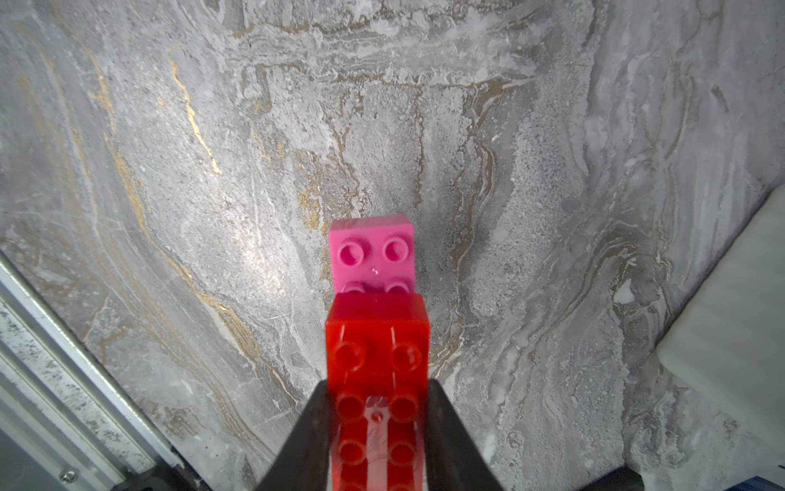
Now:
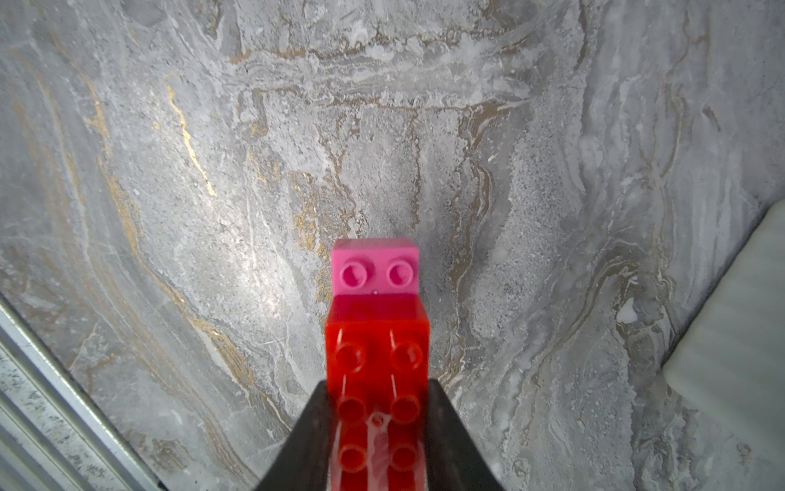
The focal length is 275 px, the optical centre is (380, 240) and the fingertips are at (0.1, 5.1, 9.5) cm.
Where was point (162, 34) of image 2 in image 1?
[164, 6]
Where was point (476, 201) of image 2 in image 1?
[479, 181]
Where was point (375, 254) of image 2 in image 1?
[371, 233]
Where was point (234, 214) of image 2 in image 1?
[239, 192]
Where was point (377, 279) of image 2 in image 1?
[374, 256]
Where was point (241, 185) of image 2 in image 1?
[245, 162]
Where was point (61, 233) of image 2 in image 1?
[71, 208]
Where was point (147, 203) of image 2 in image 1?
[154, 180]
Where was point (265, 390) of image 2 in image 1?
[271, 362]
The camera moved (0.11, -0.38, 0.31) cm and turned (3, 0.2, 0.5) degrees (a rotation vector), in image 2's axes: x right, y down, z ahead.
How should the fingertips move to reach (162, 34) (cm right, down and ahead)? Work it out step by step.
Same point in image 1: (164, 6)
Lens distortion: small
Without the rotation = (164, 6) rotated by (-3, -0.2, -0.5) degrees = (170, 31)
Parallax in x = 170 − 162 = 8 px, too small to triangulate
Estimated depth ≈ 15.2 cm
Right of the camera ≈ -12.1 cm
Down from the camera ≈ -10.6 cm
Offset = (right, down, depth) − fingertips = (-12.1, -10.6, 15.2) − (0.1, 5.1, 9.5) = (-12.2, -15.7, 5.7) cm
Would the fingertips close on that exact spot? no
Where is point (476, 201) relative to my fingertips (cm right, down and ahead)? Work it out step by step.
Same point in image 1: (479, 181)
Lens distortion: small
Without the rotation = (479, 181) rotated by (-3, -0.2, -0.5) degrees = (476, 195)
Parallax in y = 195 − 201 = -6 px, too small to triangulate
Estimated depth ≈ 19.6 cm
Right of the camera ≈ 6.8 cm
Down from the camera ≈ -2.6 cm
Offset = (right, down, depth) − fingertips = (6.8, -2.6, 19.6) − (0.1, 5.1, 9.5) = (6.7, -7.7, 10.1) cm
Would the fingertips close on that exact spot? no
